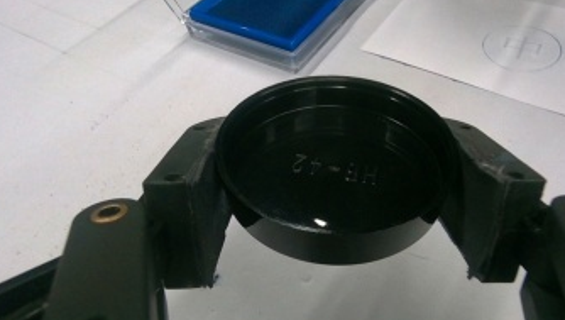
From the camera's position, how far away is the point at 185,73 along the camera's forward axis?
0.745 ft

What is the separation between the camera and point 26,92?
243mm

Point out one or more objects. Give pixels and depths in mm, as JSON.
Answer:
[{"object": "cross", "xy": [521, 48], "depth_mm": 192}, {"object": "round black cap", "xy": [332, 170], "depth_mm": 105}]

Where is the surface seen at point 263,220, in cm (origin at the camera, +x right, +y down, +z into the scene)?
(-0.4, 1.3, 8.1)

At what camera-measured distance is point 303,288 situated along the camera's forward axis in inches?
5.38

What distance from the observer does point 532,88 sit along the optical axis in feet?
0.570

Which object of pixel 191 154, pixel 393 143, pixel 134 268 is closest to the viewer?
pixel 134 268

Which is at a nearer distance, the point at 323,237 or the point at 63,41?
the point at 323,237

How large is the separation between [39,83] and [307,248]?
0.787 feet

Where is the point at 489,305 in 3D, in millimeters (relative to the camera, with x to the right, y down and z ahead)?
(72, 51, 121)

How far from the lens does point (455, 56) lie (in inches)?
7.73

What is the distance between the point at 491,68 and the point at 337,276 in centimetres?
13.8

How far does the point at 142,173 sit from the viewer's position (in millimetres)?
185

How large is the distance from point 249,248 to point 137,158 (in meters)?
0.081

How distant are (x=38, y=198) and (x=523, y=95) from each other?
243mm

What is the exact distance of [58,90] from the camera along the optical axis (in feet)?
0.784

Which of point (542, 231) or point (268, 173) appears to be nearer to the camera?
point (542, 231)

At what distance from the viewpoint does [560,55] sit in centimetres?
18.3
